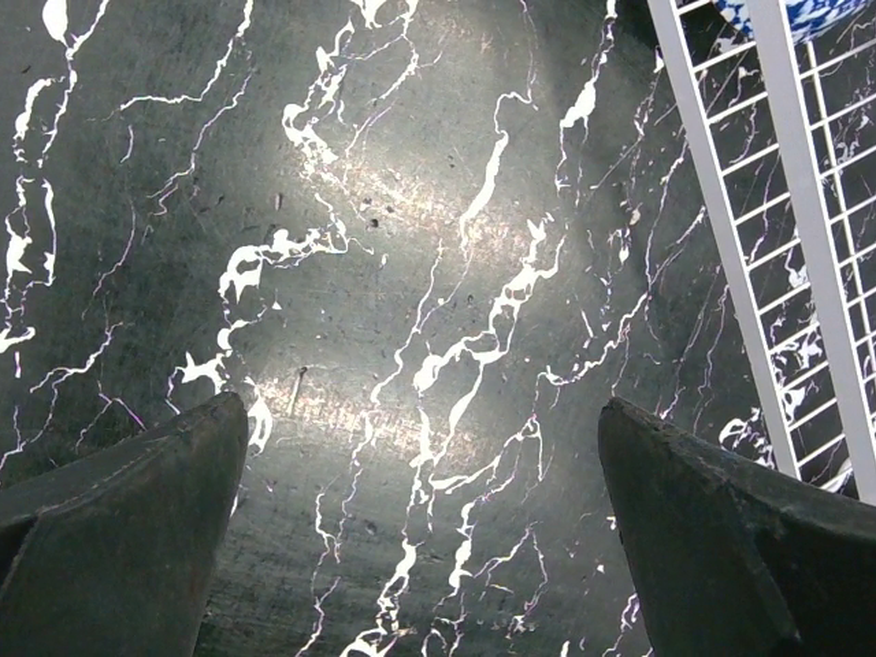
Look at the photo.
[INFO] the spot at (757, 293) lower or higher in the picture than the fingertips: higher
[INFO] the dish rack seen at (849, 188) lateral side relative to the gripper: right
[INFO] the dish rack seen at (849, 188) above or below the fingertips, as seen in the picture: above
